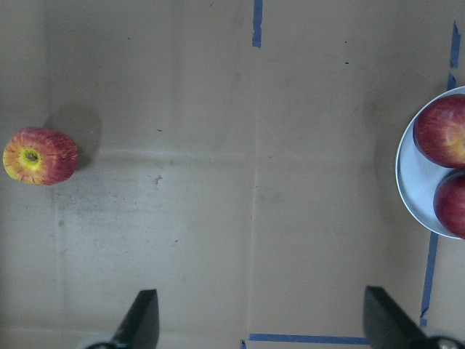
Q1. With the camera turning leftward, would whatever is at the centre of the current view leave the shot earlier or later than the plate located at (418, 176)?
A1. Later.

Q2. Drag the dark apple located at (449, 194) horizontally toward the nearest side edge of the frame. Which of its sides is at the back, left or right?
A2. Left.

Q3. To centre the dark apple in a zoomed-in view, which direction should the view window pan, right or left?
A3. Right.

